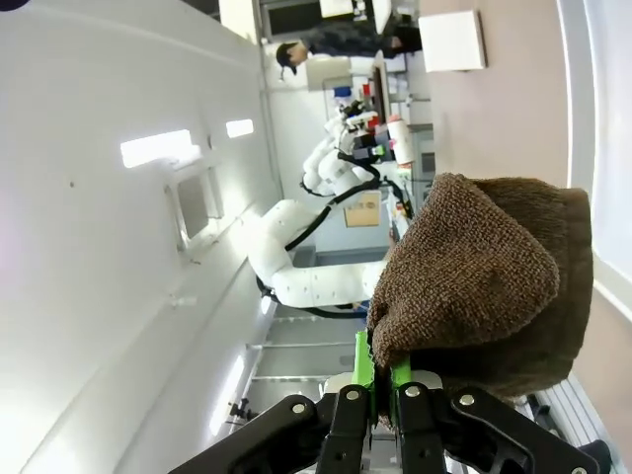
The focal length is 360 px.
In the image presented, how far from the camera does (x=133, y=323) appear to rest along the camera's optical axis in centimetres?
208.6

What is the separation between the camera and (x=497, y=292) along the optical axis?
0.097 meters

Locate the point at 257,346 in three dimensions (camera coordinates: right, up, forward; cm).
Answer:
(-61.8, -112.9, 401.8)

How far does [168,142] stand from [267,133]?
115.32 inches

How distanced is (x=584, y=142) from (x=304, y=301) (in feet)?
2.532

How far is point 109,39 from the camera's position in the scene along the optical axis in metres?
1.870

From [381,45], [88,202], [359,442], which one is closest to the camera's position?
[359,442]

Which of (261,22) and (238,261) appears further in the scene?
(261,22)

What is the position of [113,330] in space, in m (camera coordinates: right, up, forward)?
(-1.170, -0.487, 1.879)

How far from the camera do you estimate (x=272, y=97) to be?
5.429m

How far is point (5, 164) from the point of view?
1172 millimetres

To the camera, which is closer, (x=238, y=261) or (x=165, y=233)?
(x=165, y=233)

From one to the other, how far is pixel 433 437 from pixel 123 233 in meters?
2.357

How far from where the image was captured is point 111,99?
1.963 metres

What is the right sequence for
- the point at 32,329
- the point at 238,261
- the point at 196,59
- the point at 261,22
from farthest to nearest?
the point at 261,22 > the point at 238,261 > the point at 196,59 > the point at 32,329

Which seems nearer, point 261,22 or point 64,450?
point 64,450

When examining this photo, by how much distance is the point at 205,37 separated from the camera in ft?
11.039

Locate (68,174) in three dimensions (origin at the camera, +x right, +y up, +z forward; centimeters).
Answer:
(-130.1, 39.6, 160.8)

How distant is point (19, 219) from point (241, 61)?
13.251 ft

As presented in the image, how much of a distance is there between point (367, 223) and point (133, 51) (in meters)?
2.515

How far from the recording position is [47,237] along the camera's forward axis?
144.8 centimetres

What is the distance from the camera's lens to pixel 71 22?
1488mm

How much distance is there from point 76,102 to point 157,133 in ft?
2.927
